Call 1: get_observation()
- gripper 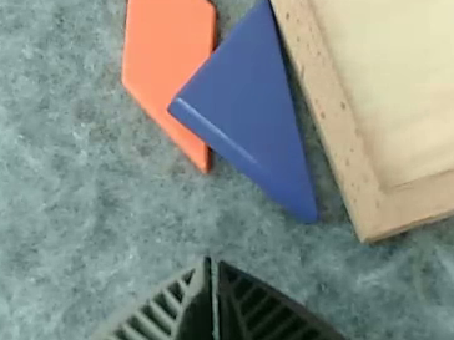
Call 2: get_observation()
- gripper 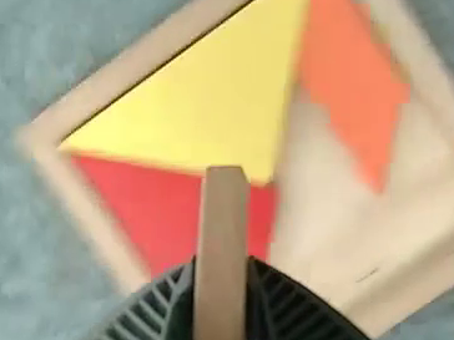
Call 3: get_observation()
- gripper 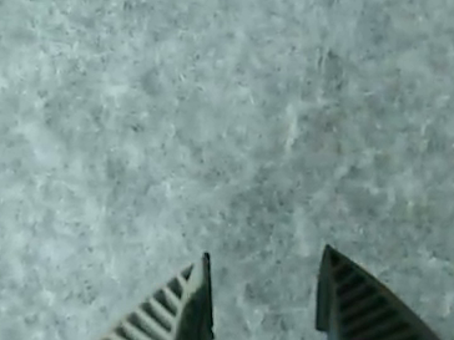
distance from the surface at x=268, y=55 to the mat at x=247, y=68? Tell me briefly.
About 0.7 cm.
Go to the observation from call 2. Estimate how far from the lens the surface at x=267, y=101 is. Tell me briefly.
Around 16.4 cm.
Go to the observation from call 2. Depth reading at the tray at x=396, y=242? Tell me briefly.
Depth: 16.8 cm.
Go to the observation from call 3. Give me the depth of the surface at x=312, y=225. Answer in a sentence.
The surface at x=312, y=225 sits about 15.4 cm away.
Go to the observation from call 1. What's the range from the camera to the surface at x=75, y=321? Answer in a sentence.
I'd estimate 13.8 cm.
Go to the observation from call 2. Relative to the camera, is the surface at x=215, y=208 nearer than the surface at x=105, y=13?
Yes.
